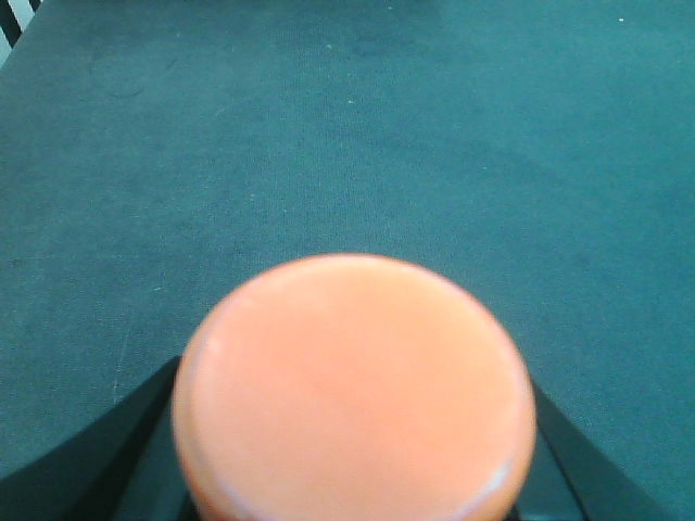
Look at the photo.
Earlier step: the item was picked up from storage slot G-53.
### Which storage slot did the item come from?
Slot G-53

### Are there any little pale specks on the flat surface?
Yes, a few.

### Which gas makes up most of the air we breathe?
Nitrogen

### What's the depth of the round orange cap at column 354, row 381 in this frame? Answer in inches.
3.0 in

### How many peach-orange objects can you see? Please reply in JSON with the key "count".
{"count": 1}

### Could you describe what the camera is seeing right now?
A smooth, rounded, peach-orange object fills the lower middle of the view, very close to the camera and a little blurry. Dark parts that look like the gripper show on either side of it. Behind it is a dark teal surface with a few pale specks and faint scratches, and a bit of black and white shows in the top left corner.

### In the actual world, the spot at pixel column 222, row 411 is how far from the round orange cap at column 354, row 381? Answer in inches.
0.7 in

